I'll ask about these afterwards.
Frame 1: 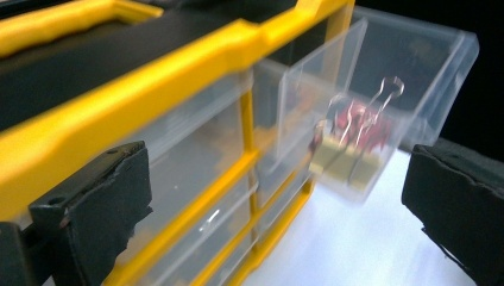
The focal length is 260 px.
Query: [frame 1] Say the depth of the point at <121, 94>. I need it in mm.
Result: 96
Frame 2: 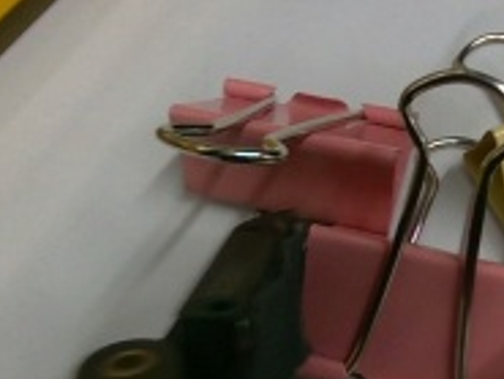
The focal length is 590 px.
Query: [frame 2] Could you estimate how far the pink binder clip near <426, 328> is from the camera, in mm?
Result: 82
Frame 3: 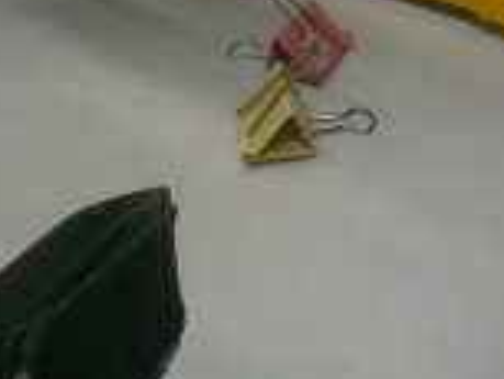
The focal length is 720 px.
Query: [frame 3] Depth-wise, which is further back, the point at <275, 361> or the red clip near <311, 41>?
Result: red clip near <311, 41>
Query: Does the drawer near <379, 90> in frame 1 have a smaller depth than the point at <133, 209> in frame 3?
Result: No.
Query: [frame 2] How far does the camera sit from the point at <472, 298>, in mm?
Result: 78
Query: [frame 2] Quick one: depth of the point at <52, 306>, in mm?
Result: 118
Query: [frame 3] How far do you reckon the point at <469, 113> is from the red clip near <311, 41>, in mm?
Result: 81
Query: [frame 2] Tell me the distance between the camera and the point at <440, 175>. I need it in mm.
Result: 115
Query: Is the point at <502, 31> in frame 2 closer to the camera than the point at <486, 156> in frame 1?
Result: Yes.
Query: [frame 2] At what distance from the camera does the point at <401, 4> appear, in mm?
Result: 138
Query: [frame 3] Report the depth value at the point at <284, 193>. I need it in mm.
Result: 265
